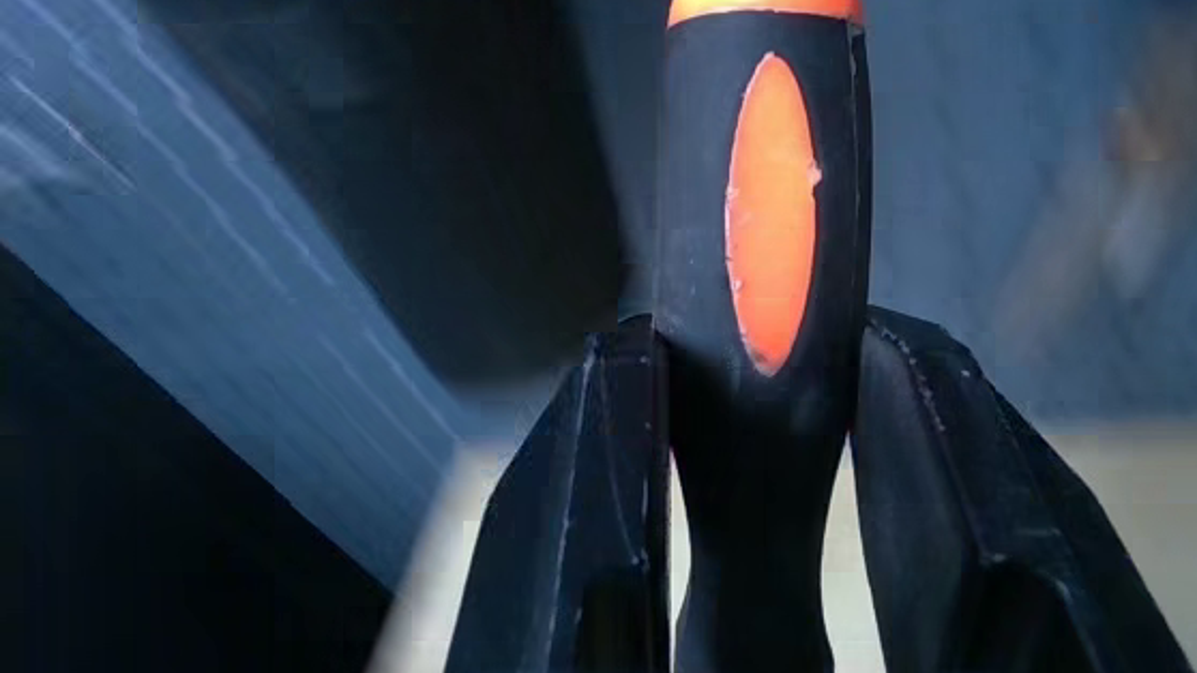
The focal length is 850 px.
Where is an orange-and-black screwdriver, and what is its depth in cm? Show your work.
Location: (764, 155)
Edges: (658, 325), (862, 332)
Apparent span = √((862 − 658)² + (332 − 325)²) = 204 px
True span ≈ 2.3 cm
Depth = focal length × true span / apparent span = 850 × 2.3 / 204 = 9.6 cm
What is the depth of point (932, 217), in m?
0.294
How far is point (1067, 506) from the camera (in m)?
0.070
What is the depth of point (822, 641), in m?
0.104
